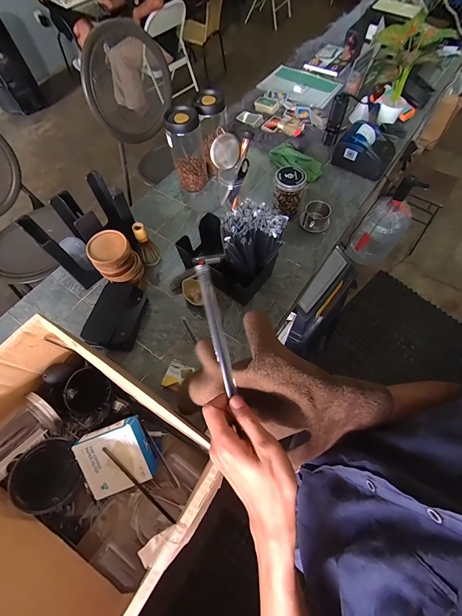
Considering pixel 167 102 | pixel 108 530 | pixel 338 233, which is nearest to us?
pixel 108 530

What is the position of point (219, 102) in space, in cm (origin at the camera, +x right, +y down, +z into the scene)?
(-3.5, -63.9, 85.9)

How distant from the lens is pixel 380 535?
11.27 inches

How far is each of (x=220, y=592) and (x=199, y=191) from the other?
157.7 cm

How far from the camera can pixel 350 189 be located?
3.235 ft

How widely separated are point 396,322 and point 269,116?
1.476m

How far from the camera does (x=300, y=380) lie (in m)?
0.322

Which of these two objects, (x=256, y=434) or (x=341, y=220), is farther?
(x=341, y=220)

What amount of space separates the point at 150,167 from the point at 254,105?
0.543 m

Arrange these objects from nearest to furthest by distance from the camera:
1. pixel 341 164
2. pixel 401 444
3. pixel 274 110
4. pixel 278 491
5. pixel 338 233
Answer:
pixel 278 491
pixel 401 444
pixel 338 233
pixel 341 164
pixel 274 110

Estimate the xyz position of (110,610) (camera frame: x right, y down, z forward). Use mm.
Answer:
(-171, 428, 392)

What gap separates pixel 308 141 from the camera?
109.6 centimetres

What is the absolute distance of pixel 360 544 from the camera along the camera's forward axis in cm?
29.6

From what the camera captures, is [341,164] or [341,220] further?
[341,164]

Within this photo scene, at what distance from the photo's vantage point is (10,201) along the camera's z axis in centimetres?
118.7

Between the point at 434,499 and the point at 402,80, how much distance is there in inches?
52.23

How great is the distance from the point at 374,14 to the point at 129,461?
1.820 metres

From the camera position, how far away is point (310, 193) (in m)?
0.979

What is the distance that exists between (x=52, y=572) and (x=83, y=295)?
0.603 m

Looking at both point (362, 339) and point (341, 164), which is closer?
point (341, 164)

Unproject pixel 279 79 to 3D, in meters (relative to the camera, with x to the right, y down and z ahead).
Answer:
(0.236, -1.108, 1.342)

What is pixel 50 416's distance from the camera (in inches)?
20.22

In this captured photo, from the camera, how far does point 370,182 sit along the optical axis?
1.004m
